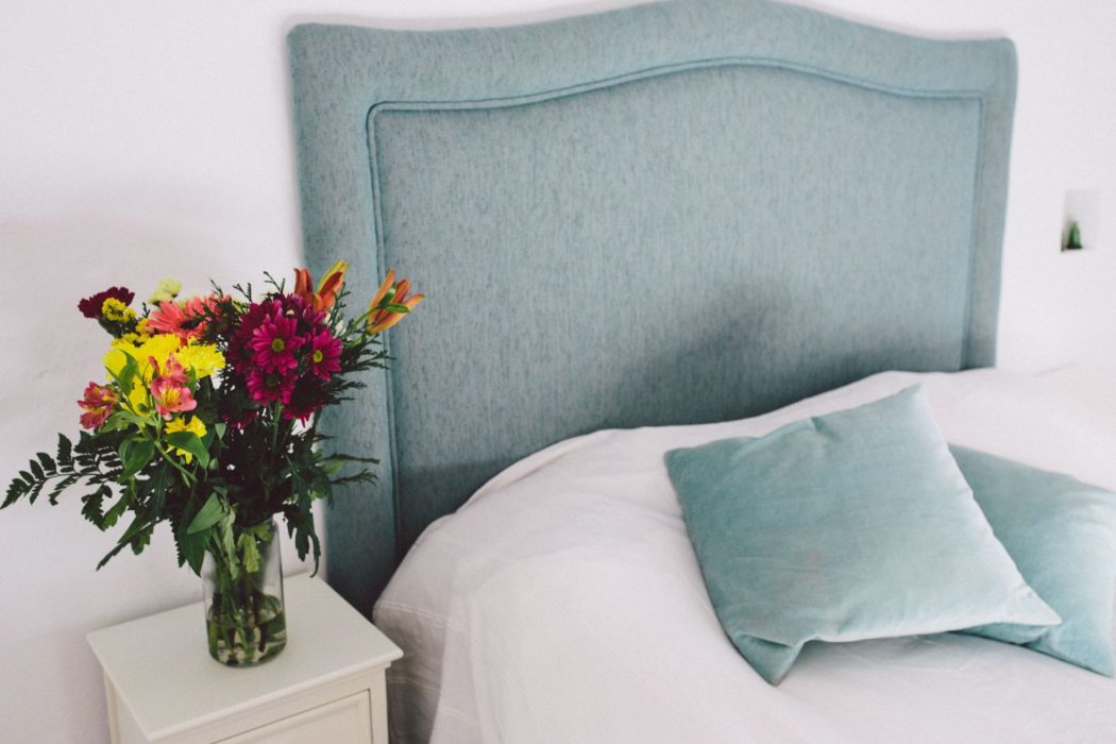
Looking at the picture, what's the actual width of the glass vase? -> About 10 cm
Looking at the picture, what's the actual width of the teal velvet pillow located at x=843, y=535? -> About 51 cm
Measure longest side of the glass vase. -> About 17 cm
